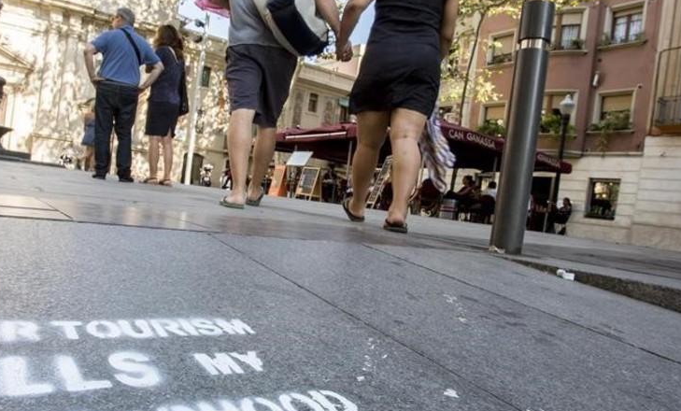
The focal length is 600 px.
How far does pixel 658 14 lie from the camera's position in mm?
19887

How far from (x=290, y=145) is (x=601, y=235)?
34.4ft

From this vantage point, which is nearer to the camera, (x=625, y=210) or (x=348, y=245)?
(x=348, y=245)

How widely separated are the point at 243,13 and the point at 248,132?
0.72 meters

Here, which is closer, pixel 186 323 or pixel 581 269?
pixel 186 323

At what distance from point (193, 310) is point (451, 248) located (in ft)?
6.07

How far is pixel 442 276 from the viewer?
1894mm

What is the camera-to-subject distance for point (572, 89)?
21708 millimetres

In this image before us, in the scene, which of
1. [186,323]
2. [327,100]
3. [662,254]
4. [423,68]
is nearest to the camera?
[186,323]

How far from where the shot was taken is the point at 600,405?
1083mm

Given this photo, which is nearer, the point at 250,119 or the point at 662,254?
the point at 250,119

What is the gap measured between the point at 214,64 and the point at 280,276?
1282 inches

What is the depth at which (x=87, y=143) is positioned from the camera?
1103cm

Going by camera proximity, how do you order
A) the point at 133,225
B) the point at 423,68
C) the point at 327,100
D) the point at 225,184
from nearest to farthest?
the point at 133,225
the point at 423,68
the point at 225,184
the point at 327,100

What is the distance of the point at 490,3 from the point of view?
17.4 m

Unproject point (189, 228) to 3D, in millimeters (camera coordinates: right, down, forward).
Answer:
(-510, 77, 1964)

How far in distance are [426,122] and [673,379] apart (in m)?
2.34

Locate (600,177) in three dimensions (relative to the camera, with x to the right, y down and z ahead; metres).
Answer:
(8.26, -0.91, 20.57)

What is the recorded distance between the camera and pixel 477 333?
1.35 metres

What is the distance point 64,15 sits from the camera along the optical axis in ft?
84.5

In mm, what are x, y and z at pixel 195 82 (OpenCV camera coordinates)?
(-7126, -6026, 28598)

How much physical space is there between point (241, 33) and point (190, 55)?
93.6 feet

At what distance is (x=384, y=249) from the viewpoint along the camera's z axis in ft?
7.43
